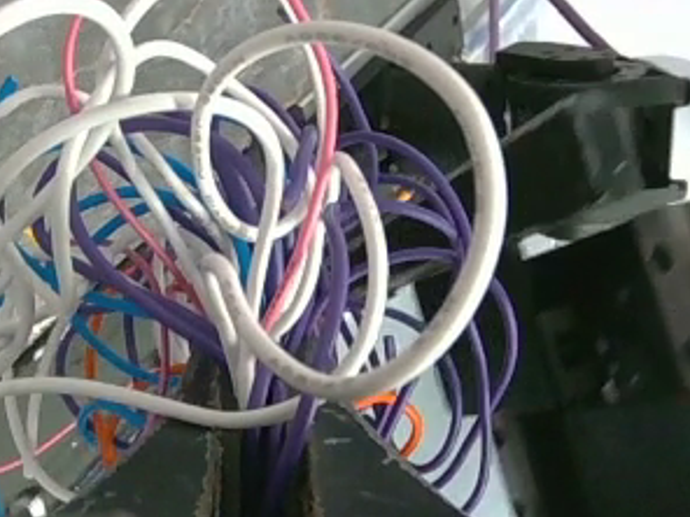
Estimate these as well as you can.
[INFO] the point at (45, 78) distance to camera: 0.299 meters.
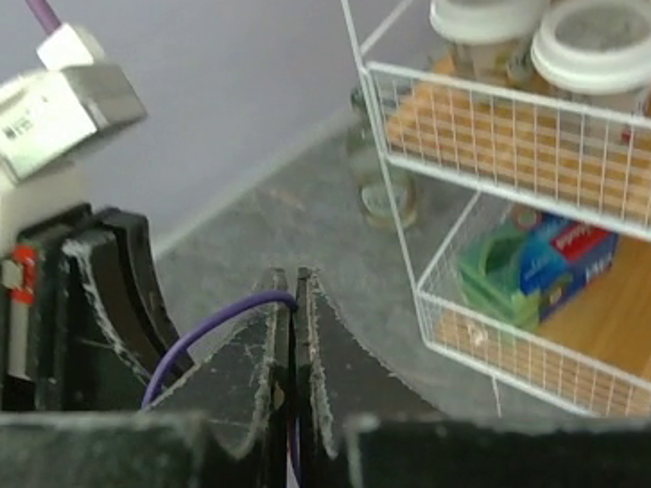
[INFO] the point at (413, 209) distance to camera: 0.732 meters.
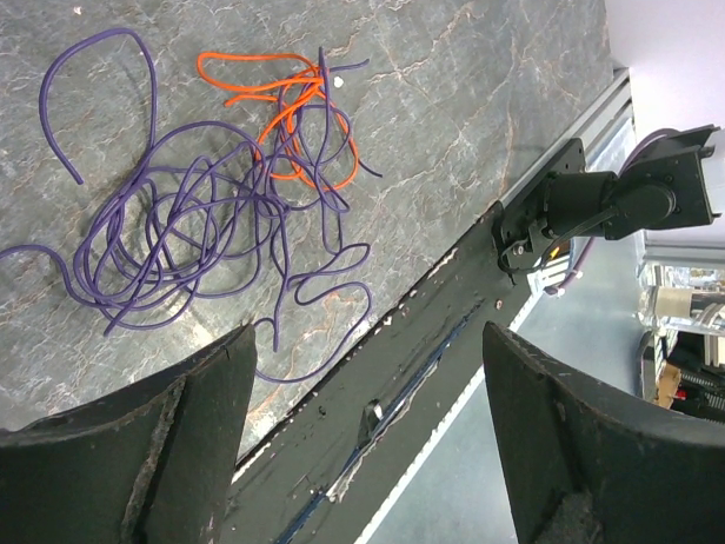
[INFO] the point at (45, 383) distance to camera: 0.187 meters.
